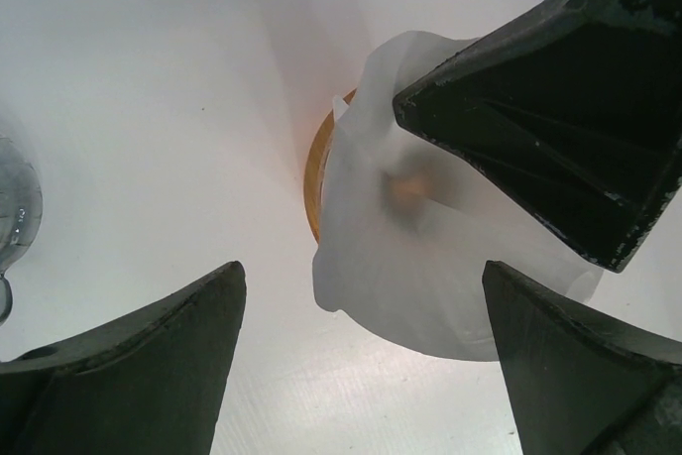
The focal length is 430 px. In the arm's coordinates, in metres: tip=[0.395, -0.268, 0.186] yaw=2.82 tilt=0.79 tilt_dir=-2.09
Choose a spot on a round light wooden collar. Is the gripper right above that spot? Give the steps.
Round light wooden collar: pixel (315, 155)
Where the gripper would land: (322, 218)
Error right in the image ≈ -0.004 m
Error up in the image ≈ 0.047 m
Image right, in the arm's axes = (cos(yaw), sin(yaw)) = (cos(2.82), sin(2.82)) = (-0.949, 0.316)
Image up, in the arm's axes = (-sin(yaw), cos(yaw)) = (-0.316, -0.949)
Move = error right * image right + error up * image up = -0.004 * (-0.949, 0.316) + 0.047 * (-0.316, -0.949) = (-0.011, -0.046) m
New position = tip + move = (0.395, -0.268) + (-0.011, -0.046) = (0.384, -0.314) m
Length of the move = sqrt((-0.011)^2 + (-0.046)^2) = 0.047 m
Lined up (within 0.02 m)? 0.047 >= 0.02, so no
